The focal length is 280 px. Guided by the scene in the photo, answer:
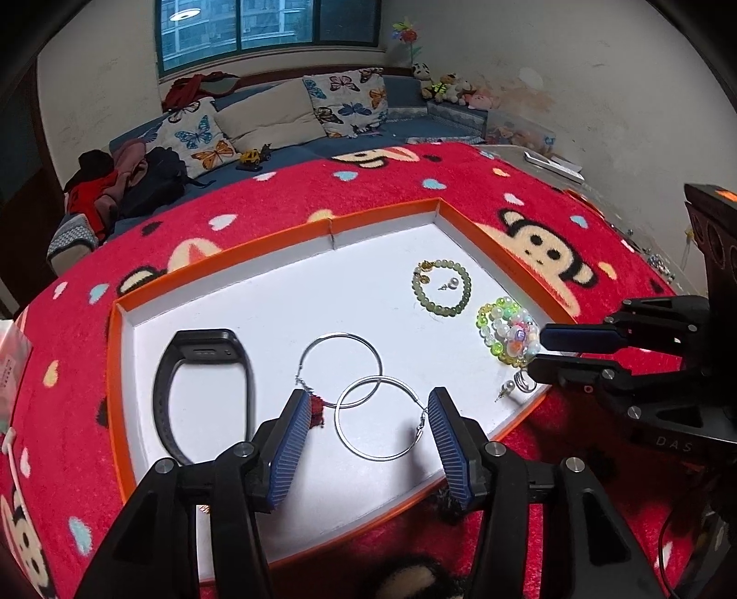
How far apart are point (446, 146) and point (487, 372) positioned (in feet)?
1.49

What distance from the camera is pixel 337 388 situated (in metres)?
0.16

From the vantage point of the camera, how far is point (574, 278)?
0.24 meters

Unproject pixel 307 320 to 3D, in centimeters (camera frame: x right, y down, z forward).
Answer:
(-4.1, 0.0, 18.6)

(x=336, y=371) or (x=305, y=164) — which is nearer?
(x=336, y=371)

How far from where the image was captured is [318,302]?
195 mm

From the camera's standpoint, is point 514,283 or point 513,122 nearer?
point 514,283

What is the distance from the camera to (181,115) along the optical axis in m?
0.93

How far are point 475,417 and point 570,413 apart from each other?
3.14 inches

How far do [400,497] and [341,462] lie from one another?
36 millimetres

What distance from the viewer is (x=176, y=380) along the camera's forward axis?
14.7 cm

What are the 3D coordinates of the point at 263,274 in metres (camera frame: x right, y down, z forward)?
(-0.082, -0.035, 0.206)

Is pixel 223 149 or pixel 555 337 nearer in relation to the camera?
pixel 555 337

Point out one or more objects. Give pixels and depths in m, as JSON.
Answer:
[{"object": "pearl stud", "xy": [453, 283], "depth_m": 0.214}, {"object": "orange-rimmed tray", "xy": [221, 267], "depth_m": 0.185}]

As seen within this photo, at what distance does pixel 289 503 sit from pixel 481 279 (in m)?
0.21

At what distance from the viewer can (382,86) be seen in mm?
1453

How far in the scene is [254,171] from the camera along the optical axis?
1073mm

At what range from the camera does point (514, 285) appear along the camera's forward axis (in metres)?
0.21
